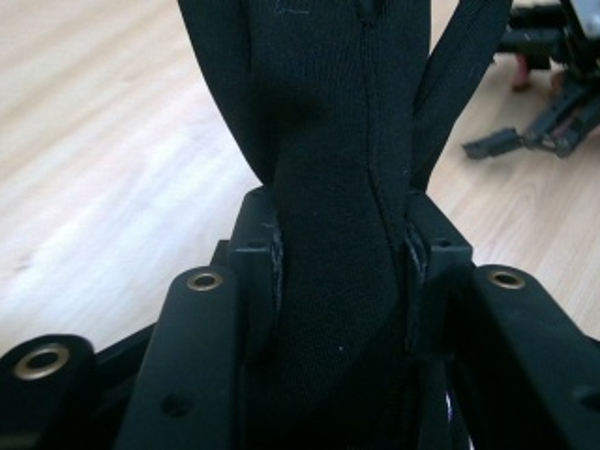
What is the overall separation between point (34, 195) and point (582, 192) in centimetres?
42.8

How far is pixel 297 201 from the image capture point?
0.09 m

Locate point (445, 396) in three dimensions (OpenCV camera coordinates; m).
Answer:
(0.033, 0.039, 0.092)

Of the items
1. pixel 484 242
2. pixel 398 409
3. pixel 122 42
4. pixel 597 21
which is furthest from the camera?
pixel 122 42

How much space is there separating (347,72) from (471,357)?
6.4cm

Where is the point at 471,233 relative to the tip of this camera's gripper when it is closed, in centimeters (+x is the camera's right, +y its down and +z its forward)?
(12.2, 0.0, 20.2)

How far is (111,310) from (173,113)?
0.509 feet

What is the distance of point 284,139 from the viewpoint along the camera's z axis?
100 mm

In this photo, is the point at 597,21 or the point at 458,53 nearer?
the point at 458,53

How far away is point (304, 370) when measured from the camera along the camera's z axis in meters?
0.09

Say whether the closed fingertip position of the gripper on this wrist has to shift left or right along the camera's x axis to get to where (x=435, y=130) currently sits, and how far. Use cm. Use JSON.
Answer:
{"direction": "right", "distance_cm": 2.6}

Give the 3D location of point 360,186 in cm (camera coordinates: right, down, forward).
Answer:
(1.4, -0.9, 9.1)

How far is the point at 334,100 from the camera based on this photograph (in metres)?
0.09

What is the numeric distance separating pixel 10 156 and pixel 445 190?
325 mm

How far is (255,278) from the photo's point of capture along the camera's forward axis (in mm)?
83

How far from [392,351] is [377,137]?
0.05 meters

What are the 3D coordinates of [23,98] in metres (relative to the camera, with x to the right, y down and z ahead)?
(-0.208, -0.096, 0.305)

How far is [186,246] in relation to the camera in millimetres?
282

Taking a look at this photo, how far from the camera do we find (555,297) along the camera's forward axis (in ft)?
0.99

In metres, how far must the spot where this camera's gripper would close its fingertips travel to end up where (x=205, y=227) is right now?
0.19

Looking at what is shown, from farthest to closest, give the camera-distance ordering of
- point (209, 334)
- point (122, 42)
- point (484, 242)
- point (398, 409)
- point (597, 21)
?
1. point (122, 42)
2. point (484, 242)
3. point (597, 21)
4. point (398, 409)
5. point (209, 334)

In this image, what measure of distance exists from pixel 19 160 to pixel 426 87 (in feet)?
0.96

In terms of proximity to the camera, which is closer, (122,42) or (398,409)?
(398,409)

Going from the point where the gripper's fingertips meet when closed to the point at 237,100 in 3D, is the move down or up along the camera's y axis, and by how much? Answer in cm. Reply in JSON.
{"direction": "up", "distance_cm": 3.9}

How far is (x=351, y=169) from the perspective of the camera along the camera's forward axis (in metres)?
0.09

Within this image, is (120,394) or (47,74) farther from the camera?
(47,74)

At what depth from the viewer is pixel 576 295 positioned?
0.30 meters
